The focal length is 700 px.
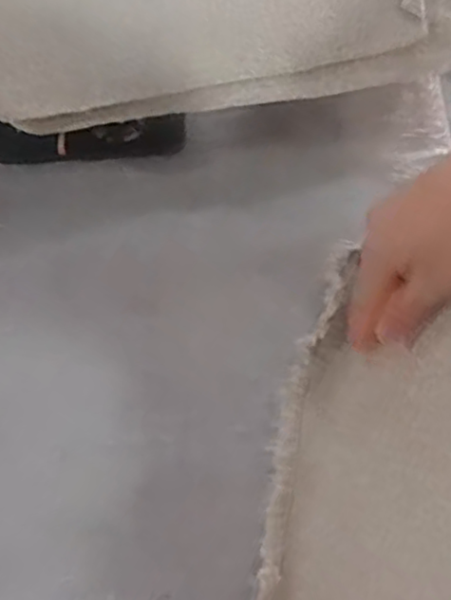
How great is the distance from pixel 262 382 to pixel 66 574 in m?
0.20

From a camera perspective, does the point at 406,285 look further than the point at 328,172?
No

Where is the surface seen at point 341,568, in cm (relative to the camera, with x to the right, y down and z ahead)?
(7.9, 17.8, 50.5)

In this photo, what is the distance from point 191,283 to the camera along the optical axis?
570mm

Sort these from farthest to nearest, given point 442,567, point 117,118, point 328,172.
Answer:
point 328,172 > point 117,118 > point 442,567

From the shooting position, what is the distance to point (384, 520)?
48.0cm

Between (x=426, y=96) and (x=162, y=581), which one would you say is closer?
(x=162, y=581)

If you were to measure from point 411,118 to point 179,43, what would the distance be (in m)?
0.23

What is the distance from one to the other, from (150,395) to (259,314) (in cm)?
10.5

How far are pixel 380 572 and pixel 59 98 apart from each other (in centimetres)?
38.9

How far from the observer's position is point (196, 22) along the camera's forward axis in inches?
19.47

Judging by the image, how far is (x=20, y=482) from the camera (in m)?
0.56

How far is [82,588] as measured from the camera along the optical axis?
53.8 centimetres

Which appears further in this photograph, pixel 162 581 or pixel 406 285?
pixel 162 581

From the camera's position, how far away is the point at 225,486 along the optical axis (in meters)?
0.54

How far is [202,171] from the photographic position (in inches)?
23.07

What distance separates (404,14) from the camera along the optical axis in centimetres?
49.8

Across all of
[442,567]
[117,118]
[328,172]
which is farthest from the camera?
[328,172]

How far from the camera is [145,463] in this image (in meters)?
0.55

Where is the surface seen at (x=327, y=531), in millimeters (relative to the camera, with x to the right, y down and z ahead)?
(72, 160, 523)

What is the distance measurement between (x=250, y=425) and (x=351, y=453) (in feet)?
0.26

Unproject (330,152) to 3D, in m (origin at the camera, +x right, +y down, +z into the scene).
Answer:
(0.090, -0.128, 0.585)

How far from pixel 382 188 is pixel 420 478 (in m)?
0.24
